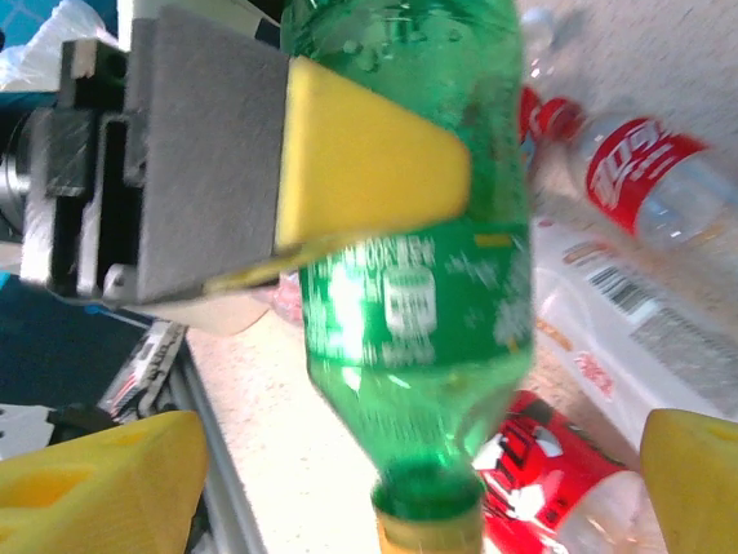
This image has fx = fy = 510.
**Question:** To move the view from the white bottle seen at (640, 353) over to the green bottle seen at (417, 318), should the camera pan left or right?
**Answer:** left

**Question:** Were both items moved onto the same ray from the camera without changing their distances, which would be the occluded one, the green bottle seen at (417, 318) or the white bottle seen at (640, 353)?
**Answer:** the white bottle

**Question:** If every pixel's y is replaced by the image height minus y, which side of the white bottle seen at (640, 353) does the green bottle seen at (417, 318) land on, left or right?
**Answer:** left

